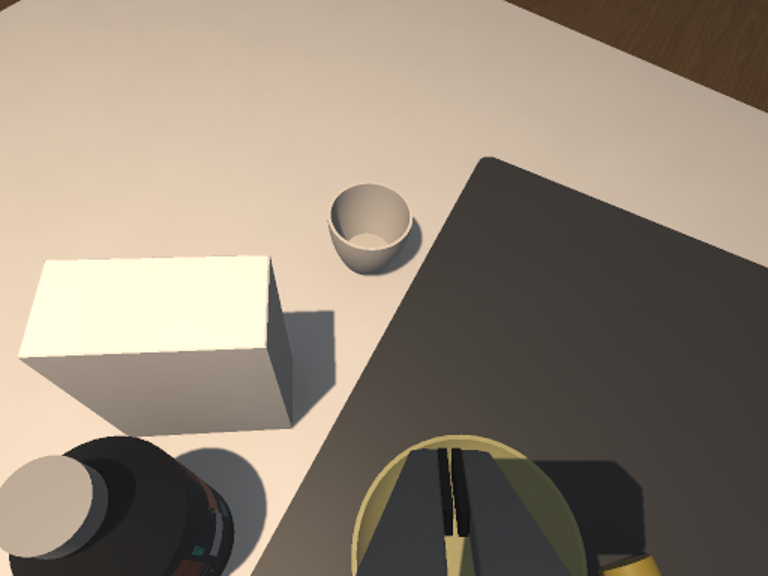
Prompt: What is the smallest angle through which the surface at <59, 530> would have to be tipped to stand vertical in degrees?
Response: 90

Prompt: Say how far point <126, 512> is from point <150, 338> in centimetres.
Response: 6.7

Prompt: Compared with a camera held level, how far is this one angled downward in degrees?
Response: 60

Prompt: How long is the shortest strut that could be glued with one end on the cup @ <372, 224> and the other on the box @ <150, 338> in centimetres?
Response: 7.1

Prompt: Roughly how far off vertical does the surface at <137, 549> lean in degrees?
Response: 33

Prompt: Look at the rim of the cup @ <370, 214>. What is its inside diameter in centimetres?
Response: 5.4

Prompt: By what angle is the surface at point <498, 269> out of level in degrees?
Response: 0

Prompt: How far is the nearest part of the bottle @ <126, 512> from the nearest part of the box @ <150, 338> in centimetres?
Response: 2.7

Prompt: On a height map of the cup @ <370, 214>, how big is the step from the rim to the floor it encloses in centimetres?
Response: 4.7

